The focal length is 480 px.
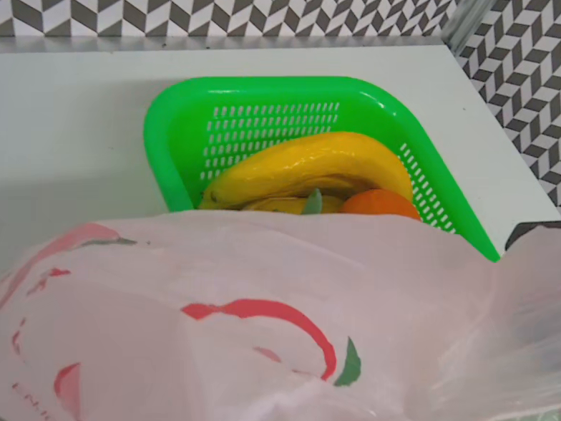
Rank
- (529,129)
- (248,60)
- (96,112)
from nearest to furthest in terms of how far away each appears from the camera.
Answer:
(96,112) → (248,60) → (529,129)

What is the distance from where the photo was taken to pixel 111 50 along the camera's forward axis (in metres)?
0.577

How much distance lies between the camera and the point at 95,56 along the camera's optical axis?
0.529 m

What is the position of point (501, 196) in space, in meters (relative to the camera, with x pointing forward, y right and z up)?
(0.633, 0.295, 0.014)

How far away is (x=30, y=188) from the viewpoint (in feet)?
1.378

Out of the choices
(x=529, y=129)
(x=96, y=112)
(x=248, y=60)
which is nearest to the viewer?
(x=96, y=112)

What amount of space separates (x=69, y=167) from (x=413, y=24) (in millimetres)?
564

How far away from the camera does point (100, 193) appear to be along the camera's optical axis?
0.440 m

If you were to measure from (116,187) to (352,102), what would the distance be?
0.756 feet

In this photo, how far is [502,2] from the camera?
2.513 feet

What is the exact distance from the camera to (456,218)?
430 millimetres

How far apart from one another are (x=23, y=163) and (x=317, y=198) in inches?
9.83

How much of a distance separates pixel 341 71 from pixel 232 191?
0.334 m

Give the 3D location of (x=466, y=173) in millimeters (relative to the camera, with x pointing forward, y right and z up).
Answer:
(633, 246, 41)

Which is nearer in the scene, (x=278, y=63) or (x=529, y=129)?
(x=278, y=63)

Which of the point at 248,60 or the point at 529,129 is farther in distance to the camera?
the point at 529,129

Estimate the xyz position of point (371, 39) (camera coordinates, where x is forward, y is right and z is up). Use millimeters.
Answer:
(762, 141, 228)

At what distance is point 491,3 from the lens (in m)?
0.779

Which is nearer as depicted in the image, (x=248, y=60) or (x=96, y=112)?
(x=96, y=112)

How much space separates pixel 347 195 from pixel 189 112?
5.80 inches

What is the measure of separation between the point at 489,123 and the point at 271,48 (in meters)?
0.324

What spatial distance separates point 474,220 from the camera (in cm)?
42.8

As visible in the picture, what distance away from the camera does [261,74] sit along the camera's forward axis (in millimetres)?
612
